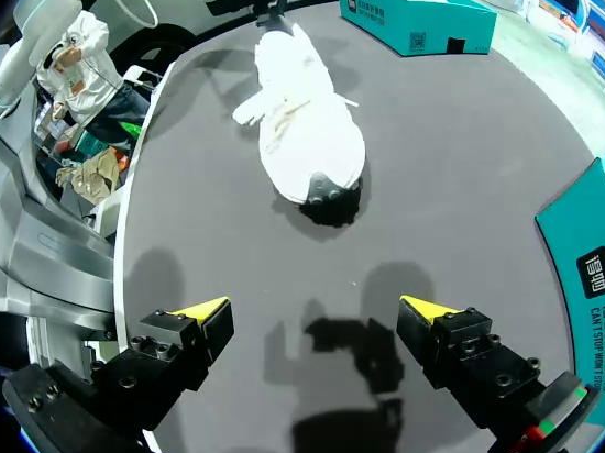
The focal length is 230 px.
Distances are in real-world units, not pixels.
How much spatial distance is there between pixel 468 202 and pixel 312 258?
197 millimetres

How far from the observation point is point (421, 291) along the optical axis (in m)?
0.206

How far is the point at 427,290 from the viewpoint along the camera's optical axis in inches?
8.08

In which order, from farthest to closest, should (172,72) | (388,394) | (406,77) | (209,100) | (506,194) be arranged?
(172,72)
(209,100)
(406,77)
(506,194)
(388,394)

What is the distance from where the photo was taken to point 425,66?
0.337 meters

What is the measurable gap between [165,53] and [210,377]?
2.705 metres

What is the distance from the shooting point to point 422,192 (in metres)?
0.245

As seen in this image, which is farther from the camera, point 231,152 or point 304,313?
point 231,152

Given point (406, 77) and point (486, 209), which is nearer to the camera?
point (486, 209)

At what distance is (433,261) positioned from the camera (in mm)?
214

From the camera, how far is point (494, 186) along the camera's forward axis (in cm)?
22.3

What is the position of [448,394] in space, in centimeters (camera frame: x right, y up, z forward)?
(14.4, -17.4, 15.6)

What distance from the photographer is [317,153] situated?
20.2 centimetres

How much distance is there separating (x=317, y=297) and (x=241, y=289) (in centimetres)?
8.6

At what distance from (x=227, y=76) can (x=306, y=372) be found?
1.963 ft

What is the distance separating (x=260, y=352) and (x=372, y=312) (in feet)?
0.406

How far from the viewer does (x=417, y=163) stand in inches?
10.28

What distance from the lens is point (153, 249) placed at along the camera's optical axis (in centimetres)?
30.6

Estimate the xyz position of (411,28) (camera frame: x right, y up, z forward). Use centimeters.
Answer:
(20.8, 38.8, 29.3)

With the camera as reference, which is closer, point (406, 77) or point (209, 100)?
point (406, 77)

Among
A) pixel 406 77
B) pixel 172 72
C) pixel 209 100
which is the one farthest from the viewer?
pixel 172 72

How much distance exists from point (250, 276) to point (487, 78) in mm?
578

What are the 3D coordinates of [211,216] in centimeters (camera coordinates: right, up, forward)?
(-12.3, 1.3, 30.0)
